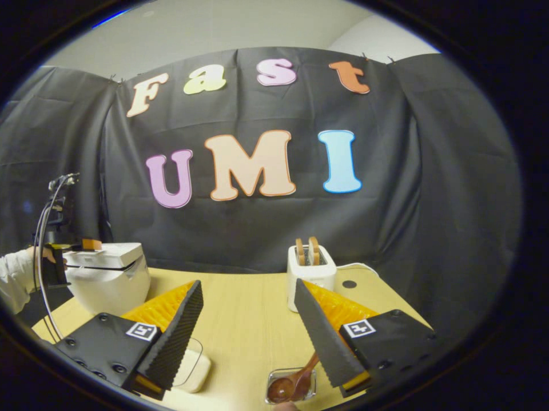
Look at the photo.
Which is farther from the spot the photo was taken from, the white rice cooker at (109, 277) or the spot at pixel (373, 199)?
the spot at pixel (373, 199)
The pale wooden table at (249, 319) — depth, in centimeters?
around 40.7 centimeters
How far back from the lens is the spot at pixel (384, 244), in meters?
around 0.718 meters
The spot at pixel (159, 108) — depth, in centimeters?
around 67.8 centimeters
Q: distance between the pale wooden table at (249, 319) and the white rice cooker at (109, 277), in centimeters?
around 38.8 centimeters
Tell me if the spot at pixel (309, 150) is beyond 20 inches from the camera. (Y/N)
Y
